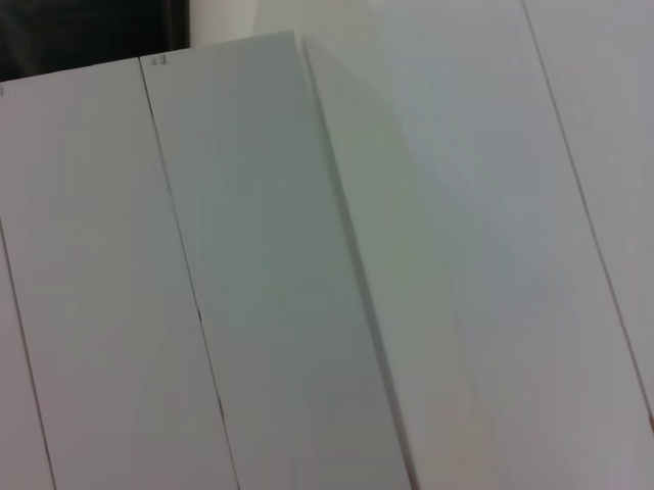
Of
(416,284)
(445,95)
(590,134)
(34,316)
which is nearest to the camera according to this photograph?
(590,134)

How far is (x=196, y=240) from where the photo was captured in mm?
1320

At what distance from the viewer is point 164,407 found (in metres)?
1.288

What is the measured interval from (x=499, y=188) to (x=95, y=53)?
11.374 ft

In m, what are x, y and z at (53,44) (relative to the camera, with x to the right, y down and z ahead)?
(-1.609, -1.166, 3.588)

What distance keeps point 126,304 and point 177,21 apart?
1480 mm

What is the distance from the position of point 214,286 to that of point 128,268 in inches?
7.13

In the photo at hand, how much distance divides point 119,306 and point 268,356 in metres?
0.328

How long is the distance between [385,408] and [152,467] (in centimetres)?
49.3

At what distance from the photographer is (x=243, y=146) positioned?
1343mm

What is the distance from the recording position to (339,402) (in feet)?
4.288

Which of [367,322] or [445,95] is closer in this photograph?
[445,95]

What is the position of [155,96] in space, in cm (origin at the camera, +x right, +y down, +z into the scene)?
(-38.2, -32.4, 133.7)

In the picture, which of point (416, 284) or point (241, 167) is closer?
point (416, 284)

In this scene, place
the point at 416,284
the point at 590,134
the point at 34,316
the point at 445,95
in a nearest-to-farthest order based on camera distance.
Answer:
the point at 590,134, the point at 445,95, the point at 416,284, the point at 34,316

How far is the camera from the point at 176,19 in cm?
238.6

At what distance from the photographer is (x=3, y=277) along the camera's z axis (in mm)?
1285

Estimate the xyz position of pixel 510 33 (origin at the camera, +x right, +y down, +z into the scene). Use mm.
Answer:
(186, -226, 659)

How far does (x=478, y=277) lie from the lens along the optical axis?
836 mm

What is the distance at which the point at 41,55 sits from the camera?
3.588 meters

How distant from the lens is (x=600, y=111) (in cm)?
56.4

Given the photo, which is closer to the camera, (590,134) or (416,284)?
(590,134)

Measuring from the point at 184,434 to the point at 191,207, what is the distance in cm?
47.3
